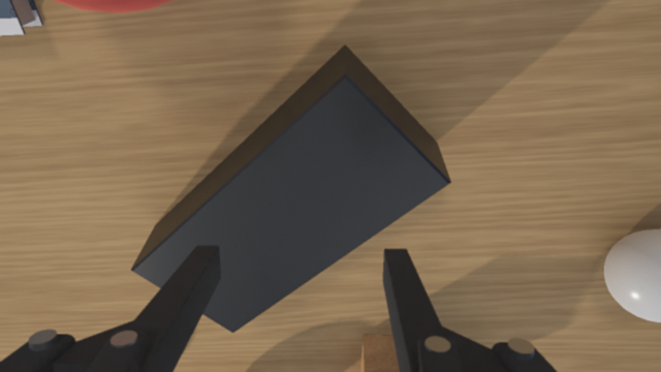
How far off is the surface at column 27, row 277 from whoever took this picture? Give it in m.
0.232
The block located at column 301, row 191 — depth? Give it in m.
0.159
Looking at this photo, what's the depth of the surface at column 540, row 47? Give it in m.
0.160
